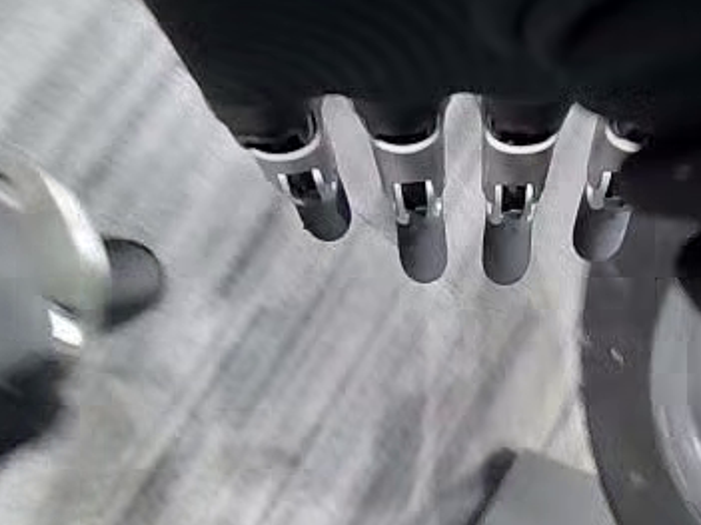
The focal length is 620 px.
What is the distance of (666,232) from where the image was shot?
0.27m

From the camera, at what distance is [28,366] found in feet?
0.74

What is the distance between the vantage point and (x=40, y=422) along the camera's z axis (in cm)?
23.8

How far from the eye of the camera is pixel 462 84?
0.09 m

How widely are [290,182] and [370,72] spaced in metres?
0.07

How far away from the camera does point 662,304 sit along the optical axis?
0.27 m

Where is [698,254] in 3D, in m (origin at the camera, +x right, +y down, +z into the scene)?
(0.039, -0.001, 0.066)

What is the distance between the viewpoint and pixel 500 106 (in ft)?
0.39

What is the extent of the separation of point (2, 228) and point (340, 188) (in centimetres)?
11.9

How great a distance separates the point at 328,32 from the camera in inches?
3.14

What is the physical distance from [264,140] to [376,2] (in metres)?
0.06

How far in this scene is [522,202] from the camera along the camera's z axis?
15.5 centimetres

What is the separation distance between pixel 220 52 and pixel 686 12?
0.06 m

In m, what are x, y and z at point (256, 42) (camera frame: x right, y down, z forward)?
(-0.011, -0.026, 0.085)

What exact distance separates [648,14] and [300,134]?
0.09 m

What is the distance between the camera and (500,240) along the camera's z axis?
16.9 centimetres

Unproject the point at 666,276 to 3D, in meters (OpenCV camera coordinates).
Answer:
(0.145, 0.005, 0.270)
